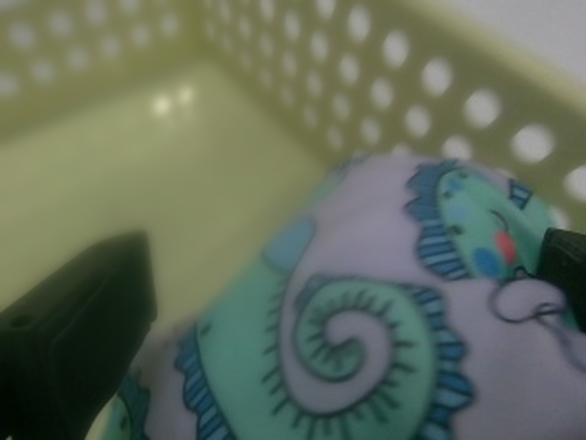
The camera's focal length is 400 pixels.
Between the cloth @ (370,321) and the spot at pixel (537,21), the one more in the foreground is the cloth @ (370,321).
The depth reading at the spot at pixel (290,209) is 16 centimeters.
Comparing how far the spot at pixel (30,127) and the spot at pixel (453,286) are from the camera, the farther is the spot at pixel (30,127).
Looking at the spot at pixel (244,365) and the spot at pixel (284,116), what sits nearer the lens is the spot at pixel (244,365).
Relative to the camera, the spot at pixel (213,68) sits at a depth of 20 centimeters.
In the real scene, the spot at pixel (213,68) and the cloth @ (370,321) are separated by 17 centimeters, point to point.
